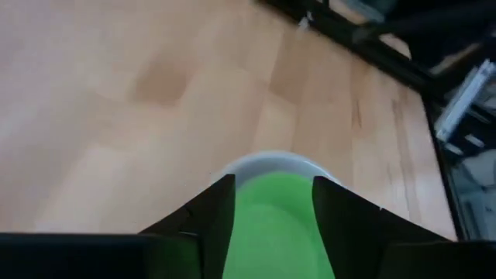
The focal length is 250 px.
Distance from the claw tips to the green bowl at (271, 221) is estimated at one hundred thirty-four millimetres.
